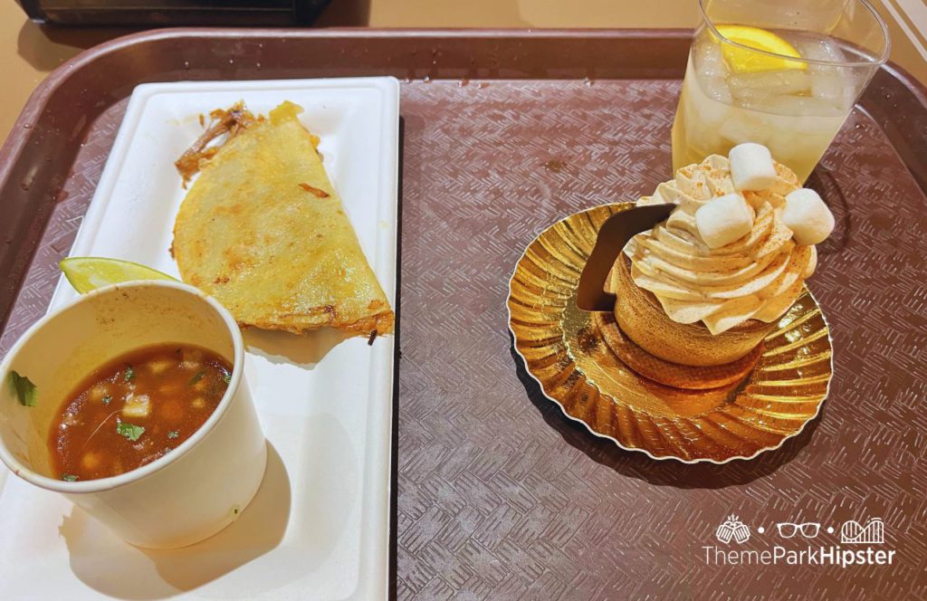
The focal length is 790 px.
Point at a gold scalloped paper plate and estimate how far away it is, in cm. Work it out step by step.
Position in the image: (642, 398)
Edges: (508, 306), (806, 423)
Size in the image = √((806 - 508)² + (423 - 306)²) = 320 px
True size ≈ 13.3 cm
Distance from the camera = focal length · true size / size in the image = 790 · 13.3 / 320 = 32.8 cm
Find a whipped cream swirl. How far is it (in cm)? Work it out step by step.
Position in the image: (728, 266)
Edges: (637, 234), (811, 271)
Size in the image = √((811 - 637)² + (271 - 234)²) = 178 px
True size ≈ 6.7 cm
Distance from the camera = focal length · true size / size in the image = 790 · 6.7 / 178 = 29.7 cm
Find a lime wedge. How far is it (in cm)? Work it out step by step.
Position in the image: (105, 271)
Edges: (62, 270), (176, 278)
Size in the image = √((176 - 62)² + (278 - 270)²) = 114 px
True size ≈ 4.5 cm
Distance from the camera = focal length · true size / size in the image = 790 · 4.5 / 114 = 31.2 cm
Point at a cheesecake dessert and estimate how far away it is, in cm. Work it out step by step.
Position in the image: (718, 264)
Edges: (640, 372), (786, 167)
Size in the image = √((786 - 640)² + (372 - 167)²) = 252 px
True size ≈ 9.5 cm
Distance from the camera = focal length · true size / size in the image = 790 · 9.5 / 252 = 29.8 cm
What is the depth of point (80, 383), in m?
0.276
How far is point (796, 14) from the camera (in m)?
0.393
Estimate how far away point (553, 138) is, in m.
0.441
